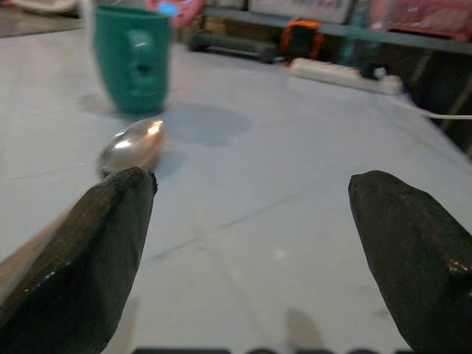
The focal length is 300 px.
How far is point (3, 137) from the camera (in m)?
0.230
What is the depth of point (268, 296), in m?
0.138
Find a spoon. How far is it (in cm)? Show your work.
Position in the image: (133, 144)
Opposite edges: (101, 152), (162, 142)
Size in the image = √((162 − 101)² + (152 − 142)²) = 62 px
Actual size ≈ 4.3 cm
Distance = focal length × actual size / size in the image = 300 × 4.3 / 62 = 20.8 cm
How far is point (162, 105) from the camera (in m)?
0.330
